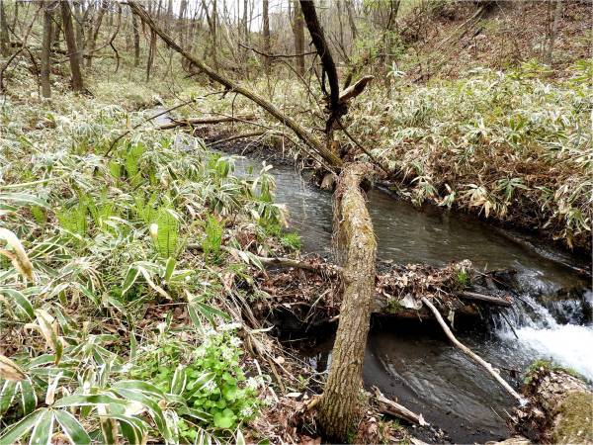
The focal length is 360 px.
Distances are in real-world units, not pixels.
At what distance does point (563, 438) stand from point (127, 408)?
208cm

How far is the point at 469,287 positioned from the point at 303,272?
182cm

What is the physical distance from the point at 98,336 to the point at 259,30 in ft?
56.2

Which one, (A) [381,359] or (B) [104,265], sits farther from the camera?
(A) [381,359]

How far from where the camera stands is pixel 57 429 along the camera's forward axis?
4.44 feet

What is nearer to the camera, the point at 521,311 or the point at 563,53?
the point at 521,311

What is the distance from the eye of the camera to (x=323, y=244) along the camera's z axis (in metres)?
4.68

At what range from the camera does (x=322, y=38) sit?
12.1 ft

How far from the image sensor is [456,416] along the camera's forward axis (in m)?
2.73

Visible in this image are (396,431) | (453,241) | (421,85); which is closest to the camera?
(396,431)

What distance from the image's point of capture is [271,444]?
1669 millimetres

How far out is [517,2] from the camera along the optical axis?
521 inches

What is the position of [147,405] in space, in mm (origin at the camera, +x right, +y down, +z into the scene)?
(-492, 607, 1186)

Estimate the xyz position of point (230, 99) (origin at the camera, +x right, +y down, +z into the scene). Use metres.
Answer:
(-2.36, -4.42, 12.87)

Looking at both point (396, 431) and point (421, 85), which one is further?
point (421, 85)

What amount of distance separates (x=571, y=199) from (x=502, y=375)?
9.19 ft

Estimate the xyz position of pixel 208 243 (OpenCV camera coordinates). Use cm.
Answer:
(-69, 17, 279)

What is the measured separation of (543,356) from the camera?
3455mm

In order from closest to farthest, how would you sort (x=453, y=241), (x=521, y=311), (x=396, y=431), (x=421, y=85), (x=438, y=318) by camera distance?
(x=396, y=431)
(x=438, y=318)
(x=521, y=311)
(x=453, y=241)
(x=421, y=85)

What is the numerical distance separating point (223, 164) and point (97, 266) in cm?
204

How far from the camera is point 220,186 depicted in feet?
11.6

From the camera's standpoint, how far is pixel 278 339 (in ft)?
9.71

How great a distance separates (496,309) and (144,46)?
92.2ft
